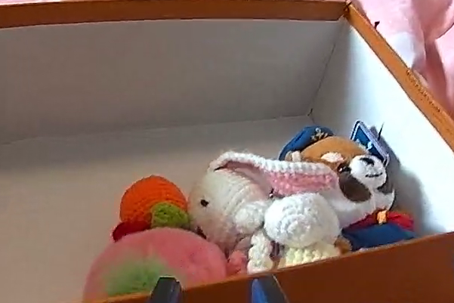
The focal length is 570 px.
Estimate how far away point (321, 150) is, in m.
0.35
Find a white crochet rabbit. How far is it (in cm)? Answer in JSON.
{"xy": [239, 199], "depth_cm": 31.7}
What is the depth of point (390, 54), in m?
0.37
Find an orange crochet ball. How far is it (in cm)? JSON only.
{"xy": [151, 196], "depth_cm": 33.4}
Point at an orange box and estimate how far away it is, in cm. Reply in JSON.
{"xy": [431, 104], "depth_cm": 33.4}
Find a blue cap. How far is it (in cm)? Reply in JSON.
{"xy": [307, 138], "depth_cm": 36.7}
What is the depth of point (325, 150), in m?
0.35
